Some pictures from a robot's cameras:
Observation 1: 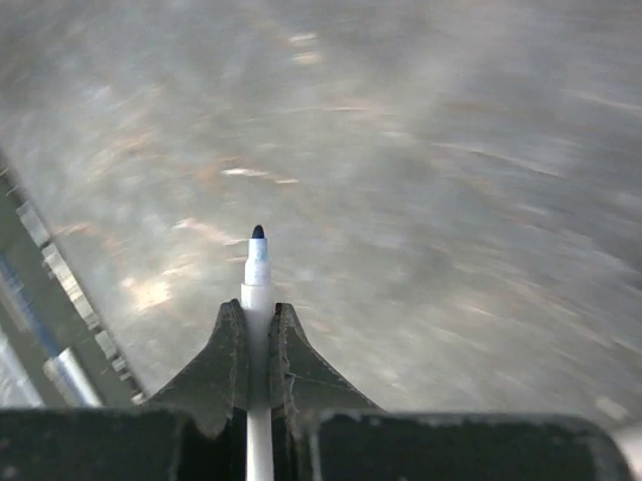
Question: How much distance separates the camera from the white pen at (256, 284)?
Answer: 12.6 centimetres.

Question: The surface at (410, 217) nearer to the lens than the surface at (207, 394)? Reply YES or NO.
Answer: NO.

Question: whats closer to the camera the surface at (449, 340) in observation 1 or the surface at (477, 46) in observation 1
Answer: The surface at (477, 46) in observation 1.

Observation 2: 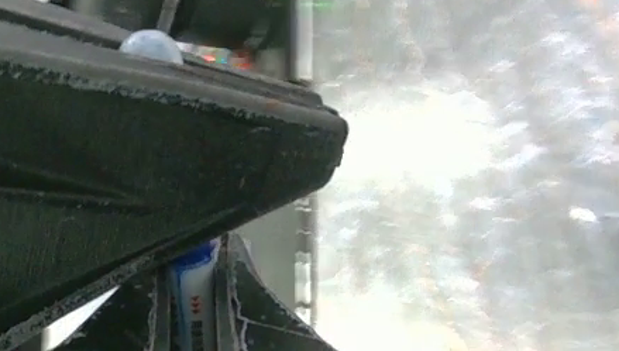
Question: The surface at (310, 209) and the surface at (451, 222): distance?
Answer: 10.3 centimetres.

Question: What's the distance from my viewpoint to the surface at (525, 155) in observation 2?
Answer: 26.6 centimetres.

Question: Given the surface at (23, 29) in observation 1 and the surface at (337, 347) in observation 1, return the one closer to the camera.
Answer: The surface at (337, 347) in observation 1.

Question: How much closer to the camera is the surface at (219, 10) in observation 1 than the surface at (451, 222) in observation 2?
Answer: 8.1 centimetres.

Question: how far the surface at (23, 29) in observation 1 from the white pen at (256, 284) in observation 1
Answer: 24.7 centimetres.

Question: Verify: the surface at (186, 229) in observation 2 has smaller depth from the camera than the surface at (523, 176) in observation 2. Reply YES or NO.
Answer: YES.

